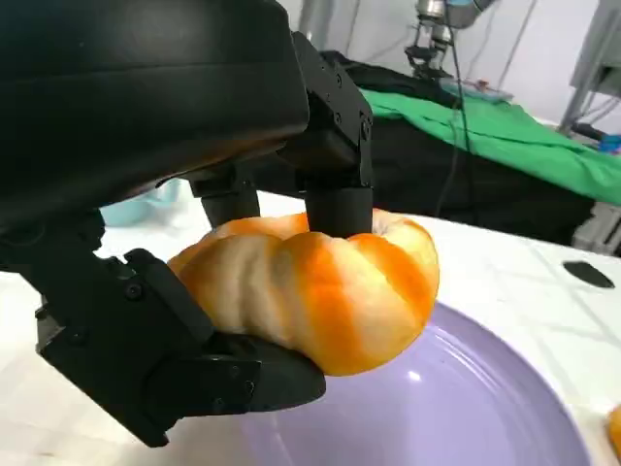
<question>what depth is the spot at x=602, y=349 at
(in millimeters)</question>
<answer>335</answer>
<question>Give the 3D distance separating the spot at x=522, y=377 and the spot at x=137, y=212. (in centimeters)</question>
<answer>34.7</answer>
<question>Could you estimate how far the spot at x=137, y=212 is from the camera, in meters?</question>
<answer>0.364</answer>
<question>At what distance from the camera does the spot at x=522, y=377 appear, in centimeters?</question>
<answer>24.9</answer>
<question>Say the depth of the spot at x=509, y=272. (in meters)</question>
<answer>0.437</answer>
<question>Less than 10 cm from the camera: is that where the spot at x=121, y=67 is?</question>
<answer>Yep.</answer>
